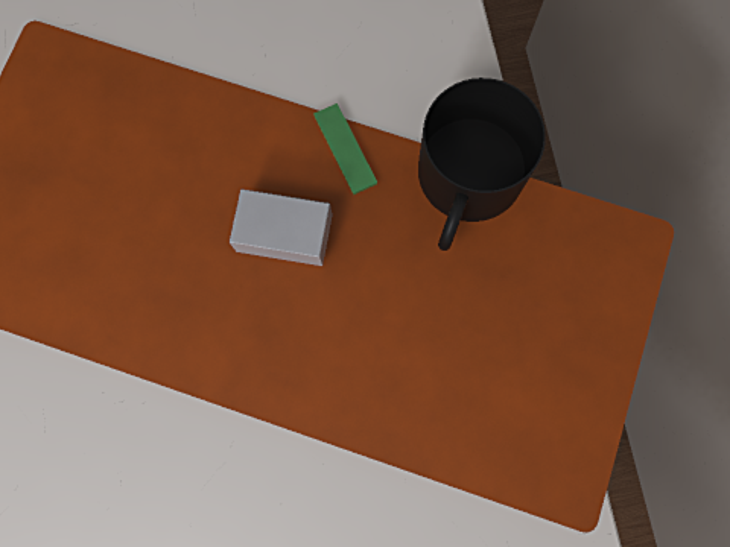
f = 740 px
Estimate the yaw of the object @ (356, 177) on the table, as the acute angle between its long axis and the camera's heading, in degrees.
21°
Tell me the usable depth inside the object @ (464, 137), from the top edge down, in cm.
7 cm
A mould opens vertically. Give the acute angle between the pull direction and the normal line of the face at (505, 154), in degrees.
0°
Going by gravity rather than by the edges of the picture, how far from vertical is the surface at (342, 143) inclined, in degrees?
90°
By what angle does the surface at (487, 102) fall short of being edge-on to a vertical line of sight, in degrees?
0°
